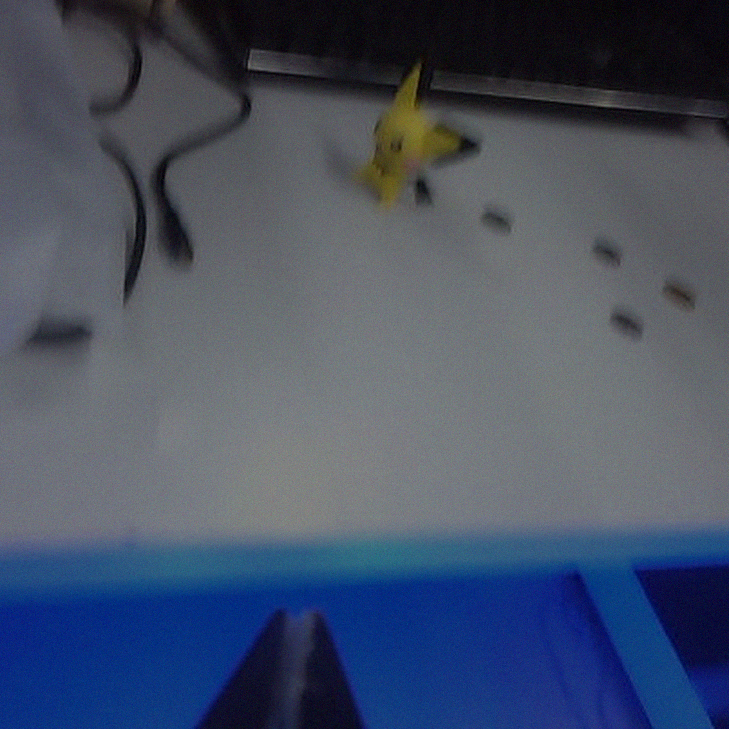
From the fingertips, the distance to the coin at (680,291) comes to 429 mm.
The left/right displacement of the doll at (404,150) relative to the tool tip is 20 mm right.
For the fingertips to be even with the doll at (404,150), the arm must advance 333 mm.
